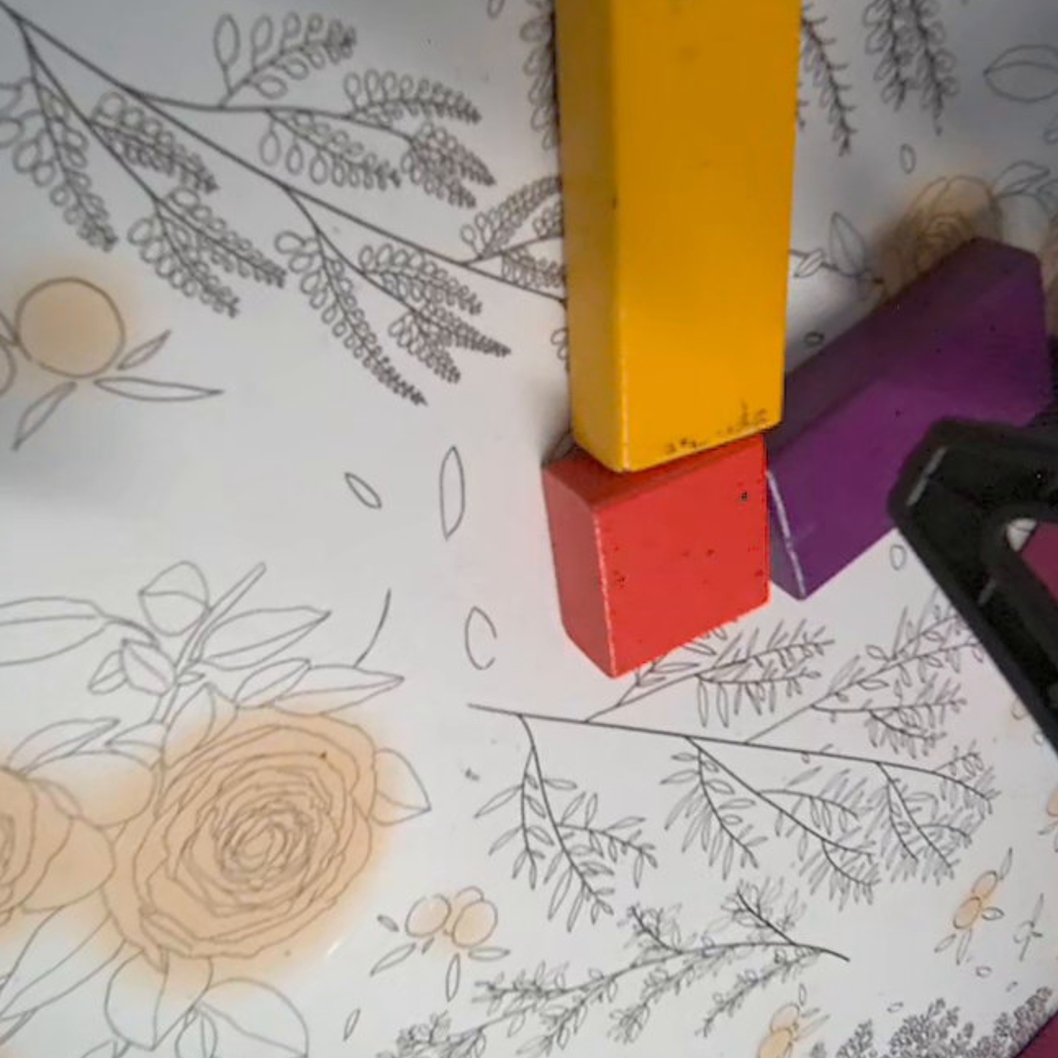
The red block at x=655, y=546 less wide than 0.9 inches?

no

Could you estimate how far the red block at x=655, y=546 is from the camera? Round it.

Depth: 0.16 metres.

